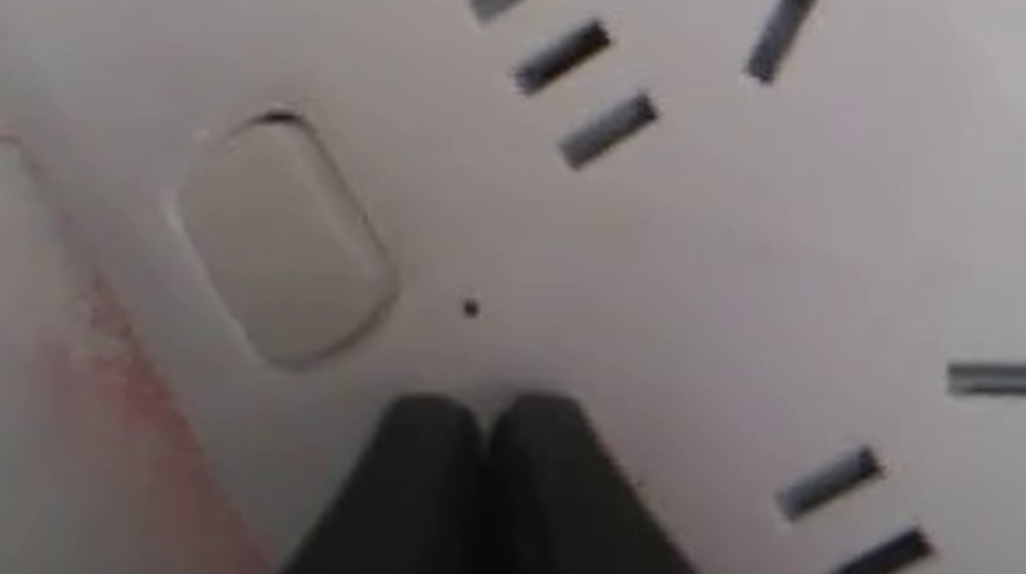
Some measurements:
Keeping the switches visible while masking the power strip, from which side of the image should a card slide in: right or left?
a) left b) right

b) right

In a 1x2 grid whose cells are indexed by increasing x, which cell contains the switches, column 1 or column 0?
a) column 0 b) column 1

a) column 0

